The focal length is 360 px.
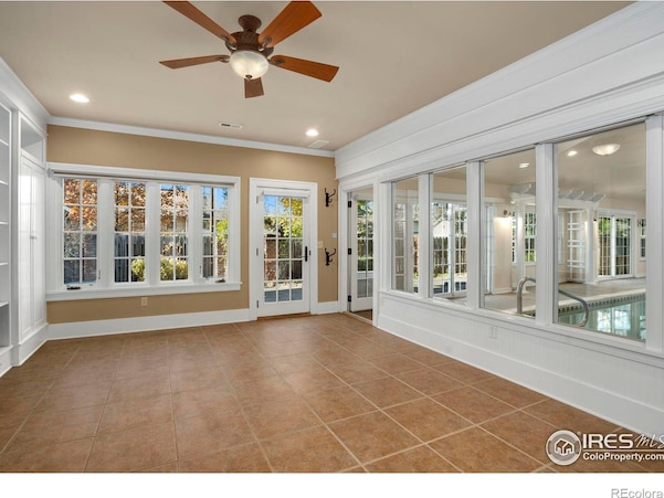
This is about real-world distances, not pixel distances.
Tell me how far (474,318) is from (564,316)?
2.69 ft

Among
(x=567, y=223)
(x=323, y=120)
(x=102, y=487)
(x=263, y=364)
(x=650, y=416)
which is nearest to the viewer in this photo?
(x=102, y=487)

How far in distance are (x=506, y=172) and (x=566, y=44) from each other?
1157 mm

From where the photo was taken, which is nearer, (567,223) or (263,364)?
(567,223)

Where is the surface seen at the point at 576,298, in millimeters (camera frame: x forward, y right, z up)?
(2989, 1983, -405)

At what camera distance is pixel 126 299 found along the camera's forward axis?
4.83 metres

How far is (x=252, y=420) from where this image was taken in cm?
252

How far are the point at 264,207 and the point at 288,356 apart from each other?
266cm

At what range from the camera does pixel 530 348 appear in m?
3.10

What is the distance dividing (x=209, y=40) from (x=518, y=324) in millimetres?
3449

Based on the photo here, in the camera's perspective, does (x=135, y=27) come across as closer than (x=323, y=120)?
Yes

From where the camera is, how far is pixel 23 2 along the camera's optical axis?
7.68ft

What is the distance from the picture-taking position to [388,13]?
2.47m

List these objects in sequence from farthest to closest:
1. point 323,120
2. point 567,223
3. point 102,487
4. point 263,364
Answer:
point 323,120, point 263,364, point 567,223, point 102,487

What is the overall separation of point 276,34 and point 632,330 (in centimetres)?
308

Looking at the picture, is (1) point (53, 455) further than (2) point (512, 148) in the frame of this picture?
No

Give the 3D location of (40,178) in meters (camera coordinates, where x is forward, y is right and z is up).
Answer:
(4.25, -3.43, 0.83)

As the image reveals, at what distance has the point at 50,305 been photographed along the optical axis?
14.6 ft

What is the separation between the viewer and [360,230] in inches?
250

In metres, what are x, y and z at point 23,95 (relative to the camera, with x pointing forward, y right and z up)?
(3.61, -3.08, 1.53)

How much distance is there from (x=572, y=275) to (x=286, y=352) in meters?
2.83

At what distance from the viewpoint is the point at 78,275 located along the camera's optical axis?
465 centimetres

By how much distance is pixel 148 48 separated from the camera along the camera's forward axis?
2886 mm
